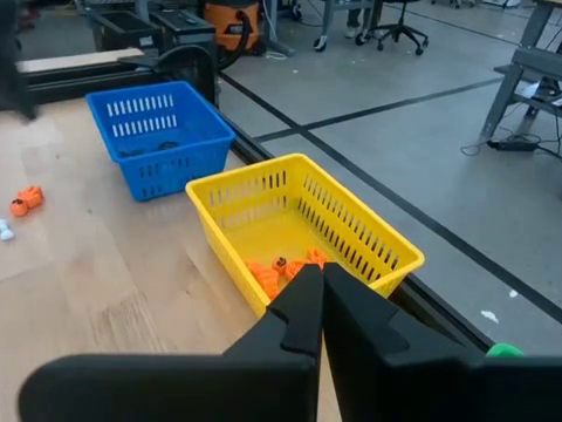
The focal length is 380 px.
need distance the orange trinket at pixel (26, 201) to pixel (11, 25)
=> 14.7 centimeters
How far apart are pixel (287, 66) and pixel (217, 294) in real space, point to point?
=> 311.4 centimeters
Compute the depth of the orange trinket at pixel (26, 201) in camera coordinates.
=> 34.3 centimeters
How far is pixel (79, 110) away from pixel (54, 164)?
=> 12.9 centimeters
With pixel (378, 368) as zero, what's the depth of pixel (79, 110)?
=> 44.1 centimeters
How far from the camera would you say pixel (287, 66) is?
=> 313.7 centimeters
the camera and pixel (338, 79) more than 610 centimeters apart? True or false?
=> false
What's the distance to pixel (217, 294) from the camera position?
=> 28.9 centimeters
